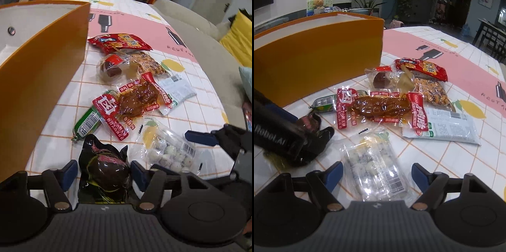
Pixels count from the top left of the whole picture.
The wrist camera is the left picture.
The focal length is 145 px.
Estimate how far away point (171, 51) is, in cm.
33.7
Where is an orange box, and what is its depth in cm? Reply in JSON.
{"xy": [7, 108], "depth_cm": 9.0}
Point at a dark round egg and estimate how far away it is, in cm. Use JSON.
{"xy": [106, 168], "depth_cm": 13.0}
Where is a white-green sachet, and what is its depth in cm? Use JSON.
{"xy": [176, 91], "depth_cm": 24.0}
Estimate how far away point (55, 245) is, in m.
0.036
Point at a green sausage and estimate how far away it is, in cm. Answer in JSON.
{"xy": [88, 122], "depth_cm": 17.0}
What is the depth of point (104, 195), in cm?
12.7
